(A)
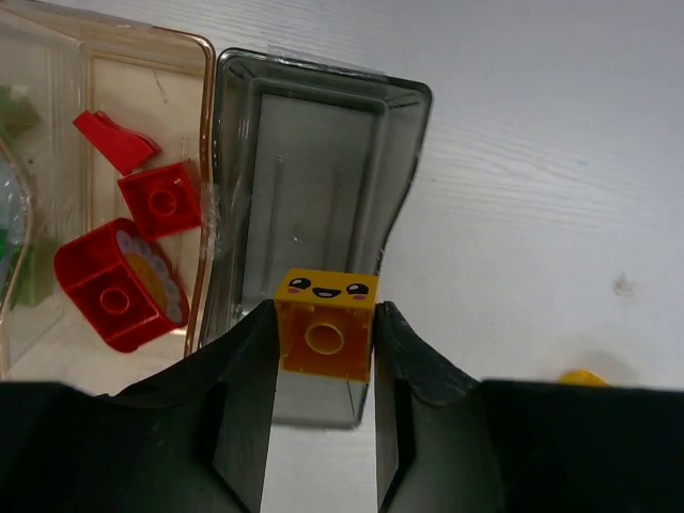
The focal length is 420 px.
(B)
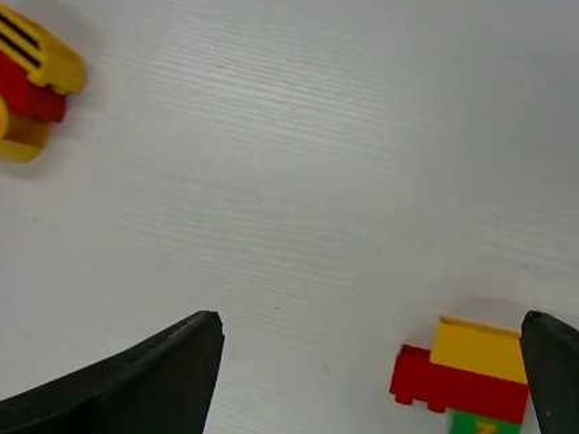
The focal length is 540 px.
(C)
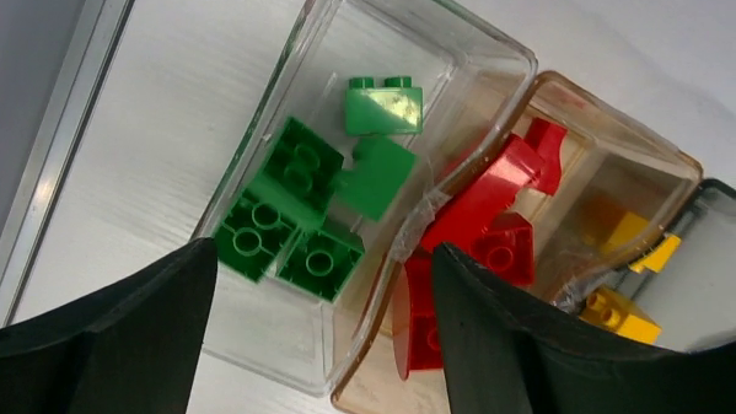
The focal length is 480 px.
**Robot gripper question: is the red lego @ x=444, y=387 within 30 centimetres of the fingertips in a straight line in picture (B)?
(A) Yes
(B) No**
(A) Yes

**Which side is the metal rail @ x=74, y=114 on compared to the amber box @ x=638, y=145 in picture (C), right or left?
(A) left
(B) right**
(A) left

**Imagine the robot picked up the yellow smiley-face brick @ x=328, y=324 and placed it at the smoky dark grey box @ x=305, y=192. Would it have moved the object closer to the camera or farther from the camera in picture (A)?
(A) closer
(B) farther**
(B) farther

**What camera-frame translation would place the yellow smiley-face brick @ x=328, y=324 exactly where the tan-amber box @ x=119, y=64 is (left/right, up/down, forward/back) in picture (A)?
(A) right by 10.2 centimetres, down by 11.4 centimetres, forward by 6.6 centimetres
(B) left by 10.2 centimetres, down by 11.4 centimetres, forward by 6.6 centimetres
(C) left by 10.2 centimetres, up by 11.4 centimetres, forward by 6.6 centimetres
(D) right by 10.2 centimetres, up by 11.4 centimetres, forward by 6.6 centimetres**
(C) left by 10.2 centimetres, up by 11.4 centimetres, forward by 6.6 centimetres

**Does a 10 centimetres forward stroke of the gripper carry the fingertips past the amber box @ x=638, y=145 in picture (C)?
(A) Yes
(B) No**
(A) Yes

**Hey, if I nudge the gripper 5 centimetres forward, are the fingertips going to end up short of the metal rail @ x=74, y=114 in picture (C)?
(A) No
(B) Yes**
(B) Yes

